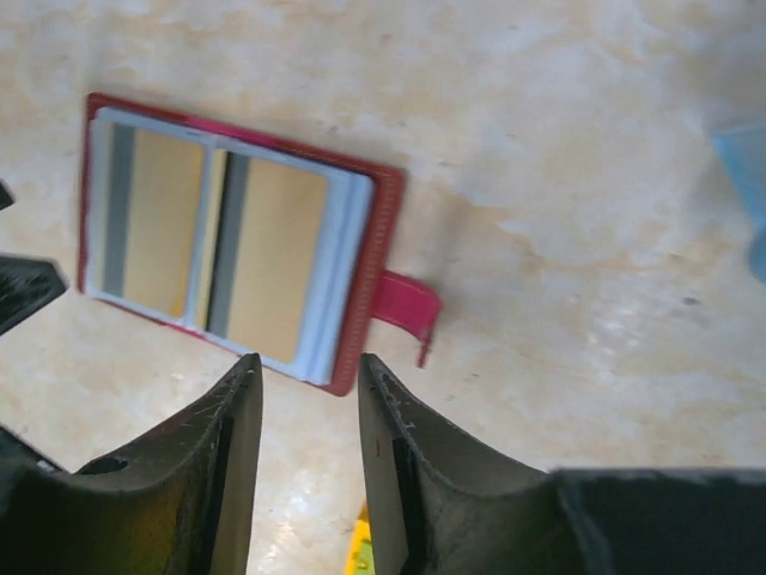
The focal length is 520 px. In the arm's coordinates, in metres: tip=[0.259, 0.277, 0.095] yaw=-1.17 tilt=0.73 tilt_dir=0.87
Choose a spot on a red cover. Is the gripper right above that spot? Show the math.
Red cover: pixel (389, 179)
Going straight down, the gripper lands at: (382, 299)
Error right in the picture ≈ 0.002 m
Error up in the picture ≈ 0.050 m
Picture right, in the arm's axes = (cos(yaw), sin(yaw)) = (cos(-1.17), sin(-1.17)) = (0.390, -0.921)
Picture up, in the arm's axes = (-sin(yaw), cos(yaw)) = (0.921, 0.390)
Move = error right * picture right + error up * picture up = 0.002 * (0.390, -0.921) + 0.050 * (0.921, 0.390) = (0.047, 0.018) m
Target = tip + move = (0.259, 0.277) + (0.047, 0.018) = (0.306, 0.295) m
Length of the move = sqrt(0.047^2 + 0.018^2) = 0.050 m
Lined up (within 0.02 m)? 0.050 >= 0.02, so no
